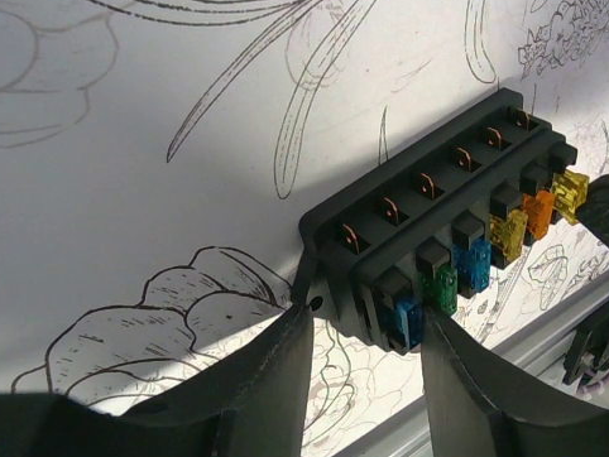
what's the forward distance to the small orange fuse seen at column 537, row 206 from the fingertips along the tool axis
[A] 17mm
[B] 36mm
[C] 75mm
[B]

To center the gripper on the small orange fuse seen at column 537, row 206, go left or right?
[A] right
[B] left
[A]

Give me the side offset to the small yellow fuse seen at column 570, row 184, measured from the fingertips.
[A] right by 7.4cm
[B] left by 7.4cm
[A]

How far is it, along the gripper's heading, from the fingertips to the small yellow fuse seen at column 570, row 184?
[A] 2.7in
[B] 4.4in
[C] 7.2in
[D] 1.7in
[D]

